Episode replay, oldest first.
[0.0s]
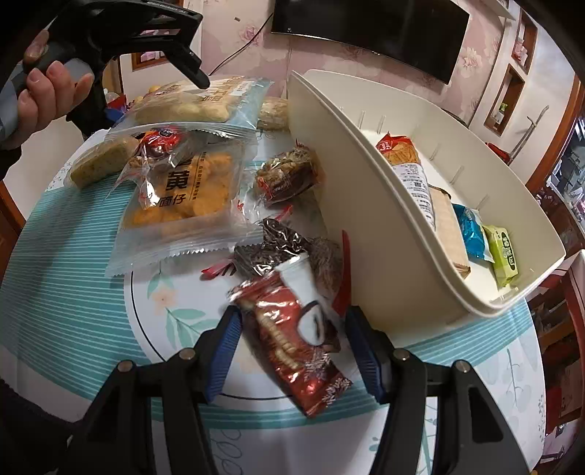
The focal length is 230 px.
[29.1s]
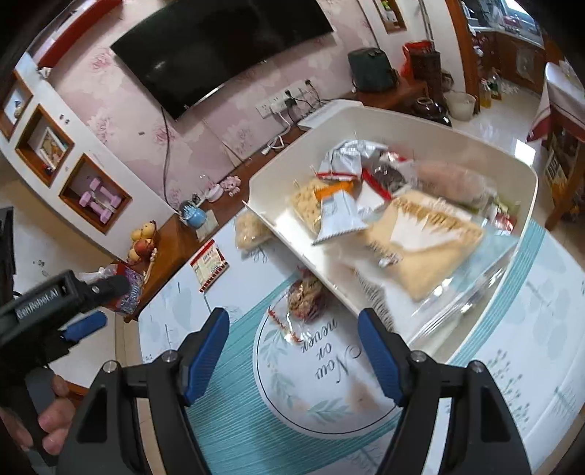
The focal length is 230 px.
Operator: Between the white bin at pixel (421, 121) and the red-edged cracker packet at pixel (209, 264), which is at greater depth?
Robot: The red-edged cracker packet
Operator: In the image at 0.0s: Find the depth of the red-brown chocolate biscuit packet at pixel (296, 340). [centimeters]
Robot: Around 10.6 centimetres
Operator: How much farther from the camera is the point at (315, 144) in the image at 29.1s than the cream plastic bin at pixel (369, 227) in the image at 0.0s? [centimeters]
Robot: 22.6 centimetres
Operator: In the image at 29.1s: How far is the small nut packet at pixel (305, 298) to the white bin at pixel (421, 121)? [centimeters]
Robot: Around 26.9 centimetres
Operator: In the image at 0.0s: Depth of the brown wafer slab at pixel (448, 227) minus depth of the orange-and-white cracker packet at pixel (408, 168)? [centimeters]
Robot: Around 3.9 centimetres
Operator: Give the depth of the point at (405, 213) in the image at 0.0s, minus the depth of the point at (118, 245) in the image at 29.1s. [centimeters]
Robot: -91.4 centimetres
